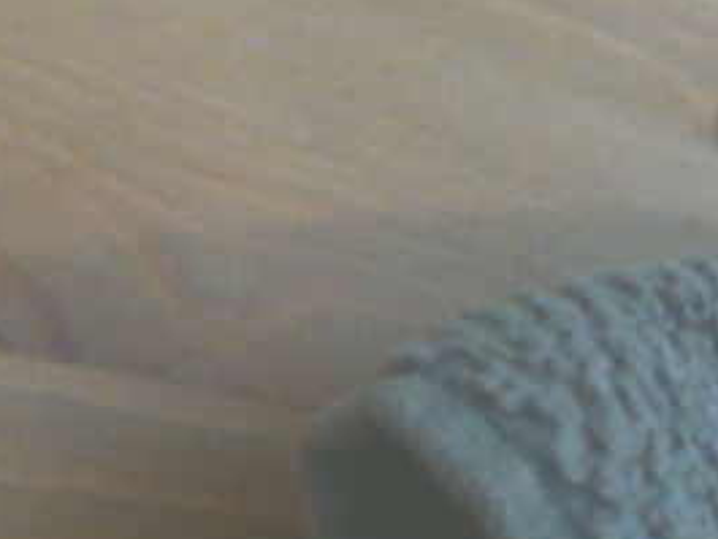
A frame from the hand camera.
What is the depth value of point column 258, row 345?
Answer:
16.3 cm
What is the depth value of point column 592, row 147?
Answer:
20.2 cm
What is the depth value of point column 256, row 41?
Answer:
17.3 cm
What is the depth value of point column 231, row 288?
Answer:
16.3 cm
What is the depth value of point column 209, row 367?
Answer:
15.8 cm
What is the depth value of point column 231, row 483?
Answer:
15.6 cm
